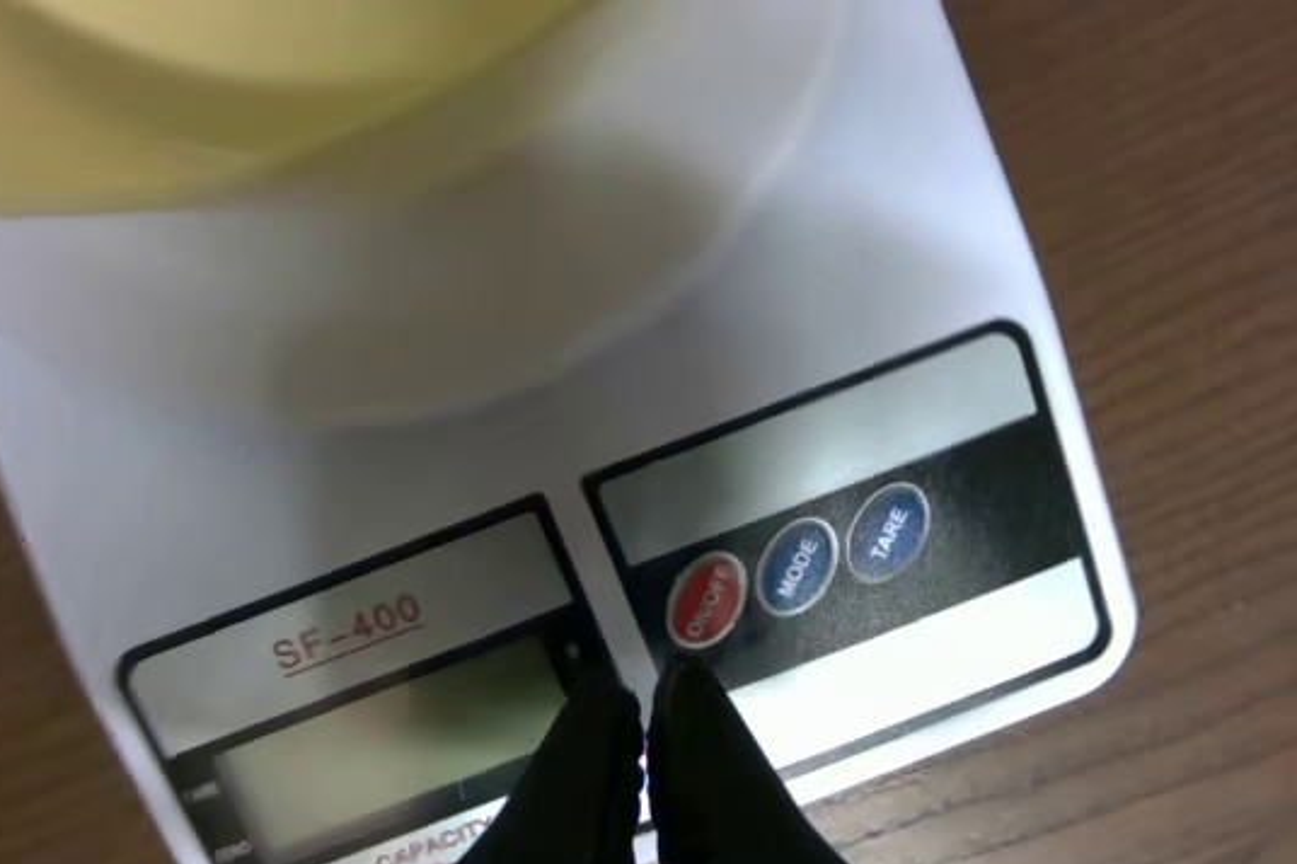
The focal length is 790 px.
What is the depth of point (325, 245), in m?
0.097
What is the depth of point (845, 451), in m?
0.114
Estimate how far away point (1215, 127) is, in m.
0.134
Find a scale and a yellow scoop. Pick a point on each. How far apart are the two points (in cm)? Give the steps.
Scale: at (790, 497), depth ≈ 11.5 cm
Yellow scoop: at (56, 105), depth ≈ 8.8 cm
Offset in the image plane ≈ 9.9 cm
Depth offset = 11.5 − 8.8 = 2.7 cm
Straight-line distance = √(offset in the image plane² + depth offset²) = √(9.9² + 2.7²) = 10.3 cm
